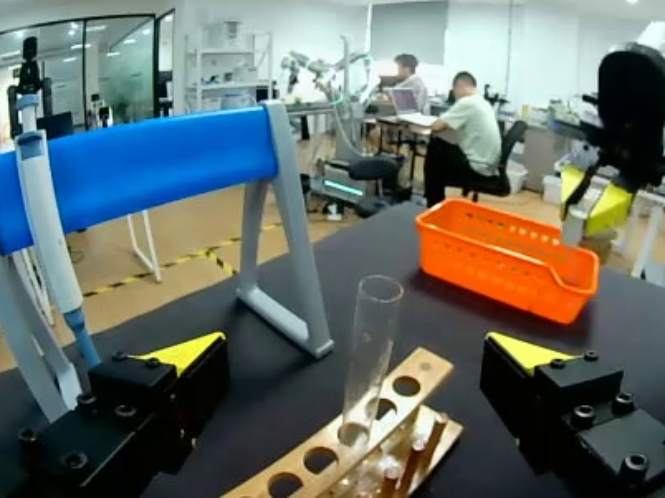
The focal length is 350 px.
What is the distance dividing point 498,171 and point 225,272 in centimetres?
192.7

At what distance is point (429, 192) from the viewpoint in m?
2.570

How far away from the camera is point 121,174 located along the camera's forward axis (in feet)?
0.745

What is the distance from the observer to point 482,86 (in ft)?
15.232

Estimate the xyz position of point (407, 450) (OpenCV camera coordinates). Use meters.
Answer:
(0.062, 0.178, 0.266)

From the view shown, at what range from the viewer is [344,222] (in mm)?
2654

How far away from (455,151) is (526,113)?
170.3 centimetres

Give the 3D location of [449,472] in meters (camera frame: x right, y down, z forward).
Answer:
(0.098, 0.202, 0.253)

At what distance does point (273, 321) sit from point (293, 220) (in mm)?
154

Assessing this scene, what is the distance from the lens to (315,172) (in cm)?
348.4

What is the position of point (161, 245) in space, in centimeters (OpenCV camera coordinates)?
(-117.5, 0.3, 221.4)

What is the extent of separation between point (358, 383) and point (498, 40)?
18.587 feet

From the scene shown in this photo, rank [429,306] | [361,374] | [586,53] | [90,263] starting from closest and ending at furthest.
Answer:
[361,374] → [429,306] → [90,263] → [586,53]

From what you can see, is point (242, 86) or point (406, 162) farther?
point (242, 86)

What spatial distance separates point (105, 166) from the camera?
0.217 meters

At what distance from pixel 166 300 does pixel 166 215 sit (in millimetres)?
1192

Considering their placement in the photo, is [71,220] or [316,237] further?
[316,237]

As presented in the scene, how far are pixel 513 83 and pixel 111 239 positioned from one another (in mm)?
5379

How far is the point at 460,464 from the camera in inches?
10.25

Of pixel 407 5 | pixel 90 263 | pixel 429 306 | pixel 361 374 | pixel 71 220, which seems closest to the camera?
pixel 361 374

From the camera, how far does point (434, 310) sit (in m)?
0.471

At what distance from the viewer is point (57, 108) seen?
12.319ft

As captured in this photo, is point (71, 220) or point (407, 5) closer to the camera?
point (71, 220)
